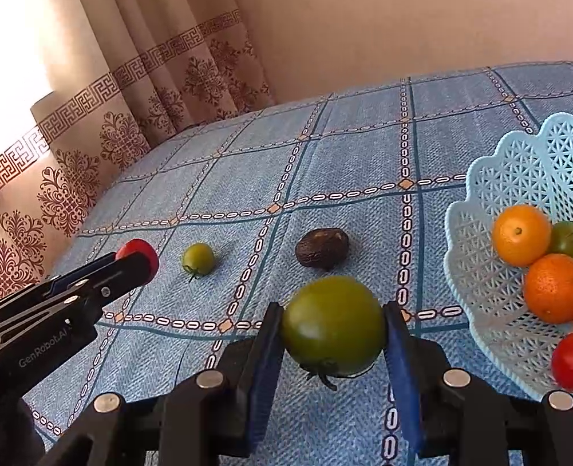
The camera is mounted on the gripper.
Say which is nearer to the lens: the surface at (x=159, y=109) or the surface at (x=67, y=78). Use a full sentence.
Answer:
Comparing the surface at (x=159, y=109) and the surface at (x=67, y=78), the smaller distance from the camera belongs to the surface at (x=67, y=78).
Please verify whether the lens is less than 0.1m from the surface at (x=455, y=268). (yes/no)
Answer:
No.
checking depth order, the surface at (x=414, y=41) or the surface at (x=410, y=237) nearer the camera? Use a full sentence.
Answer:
For the surface at (x=414, y=41) versus the surface at (x=410, y=237), closer to the camera is the surface at (x=410, y=237).
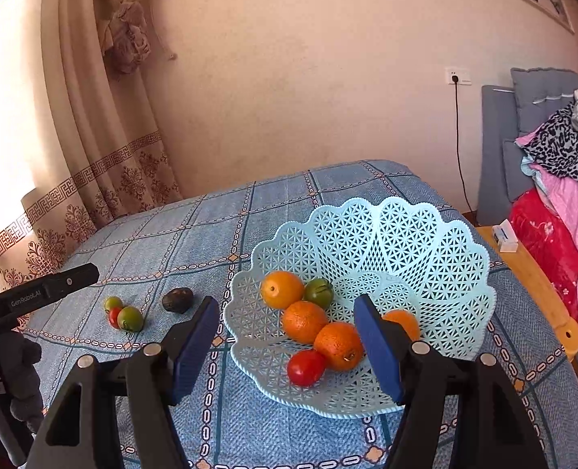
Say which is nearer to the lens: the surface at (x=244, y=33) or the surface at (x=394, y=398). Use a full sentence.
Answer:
Comparing the surface at (x=244, y=33) and the surface at (x=394, y=398), the smaller distance from the camera belongs to the surface at (x=394, y=398).
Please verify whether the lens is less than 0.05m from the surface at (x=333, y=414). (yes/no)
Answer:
No.
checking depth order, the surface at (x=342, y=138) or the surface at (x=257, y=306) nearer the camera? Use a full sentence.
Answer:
For the surface at (x=342, y=138) versus the surface at (x=257, y=306), closer to the camera is the surface at (x=257, y=306).
